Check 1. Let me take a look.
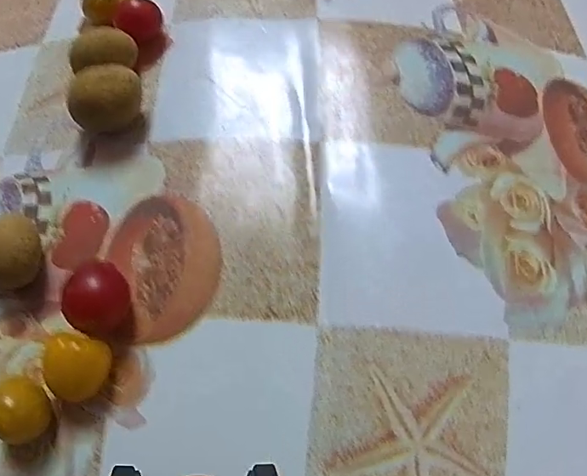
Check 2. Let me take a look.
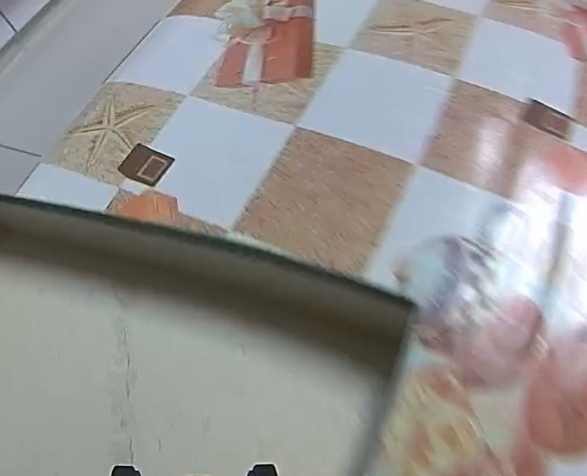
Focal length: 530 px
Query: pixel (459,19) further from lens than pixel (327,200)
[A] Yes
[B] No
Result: A
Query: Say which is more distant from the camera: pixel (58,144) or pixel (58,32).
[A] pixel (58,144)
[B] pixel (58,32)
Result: B
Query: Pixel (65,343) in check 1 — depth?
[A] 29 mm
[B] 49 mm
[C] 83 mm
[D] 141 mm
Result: D
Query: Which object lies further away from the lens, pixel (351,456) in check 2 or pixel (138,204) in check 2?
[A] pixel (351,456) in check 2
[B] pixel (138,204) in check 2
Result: B
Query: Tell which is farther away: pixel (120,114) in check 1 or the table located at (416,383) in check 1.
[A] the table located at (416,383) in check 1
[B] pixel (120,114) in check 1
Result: B
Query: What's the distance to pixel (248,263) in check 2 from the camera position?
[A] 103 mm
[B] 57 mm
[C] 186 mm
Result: C
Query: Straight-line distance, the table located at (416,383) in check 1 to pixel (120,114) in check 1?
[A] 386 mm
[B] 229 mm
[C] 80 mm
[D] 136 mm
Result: D
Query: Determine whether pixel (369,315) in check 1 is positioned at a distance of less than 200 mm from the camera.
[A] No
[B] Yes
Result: B
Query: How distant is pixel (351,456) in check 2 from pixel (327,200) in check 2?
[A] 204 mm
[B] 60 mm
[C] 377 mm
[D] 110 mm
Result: D
